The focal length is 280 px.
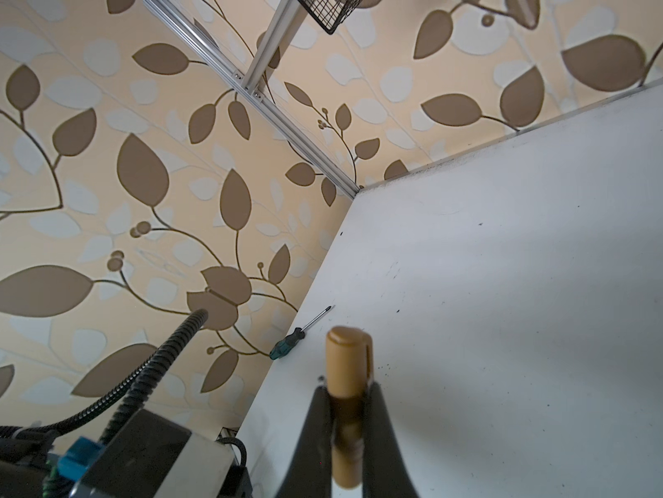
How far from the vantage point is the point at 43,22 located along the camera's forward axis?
1.911 feet

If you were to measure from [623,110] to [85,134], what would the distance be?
94.8 cm

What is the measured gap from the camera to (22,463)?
20.0cm

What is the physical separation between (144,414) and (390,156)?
0.712 m

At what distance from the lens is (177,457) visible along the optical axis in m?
0.115

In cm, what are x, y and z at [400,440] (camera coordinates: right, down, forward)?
(8.9, 22.6, 35.4)

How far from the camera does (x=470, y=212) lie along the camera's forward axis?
46.3 centimetres

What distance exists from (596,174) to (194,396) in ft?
2.851

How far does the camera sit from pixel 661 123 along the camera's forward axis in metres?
0.302

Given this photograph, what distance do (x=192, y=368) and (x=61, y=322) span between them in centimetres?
26.7

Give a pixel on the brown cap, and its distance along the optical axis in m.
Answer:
(349, 357), 0.083 m

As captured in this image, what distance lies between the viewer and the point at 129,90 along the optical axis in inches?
25.67

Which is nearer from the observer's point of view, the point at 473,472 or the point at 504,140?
the point at 473,472

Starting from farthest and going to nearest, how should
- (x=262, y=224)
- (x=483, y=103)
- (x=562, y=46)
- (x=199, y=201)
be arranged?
(x=262, y=224) → (x=199, y=201) → (x=483, y=103) → (x=562, y=46)

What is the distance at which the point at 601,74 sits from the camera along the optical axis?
0.372m

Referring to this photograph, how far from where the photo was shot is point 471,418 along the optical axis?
30.3 centimetres

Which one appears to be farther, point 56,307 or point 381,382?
point 56,307

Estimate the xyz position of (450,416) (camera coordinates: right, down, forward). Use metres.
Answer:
(0.140, 0.182, 0.322)
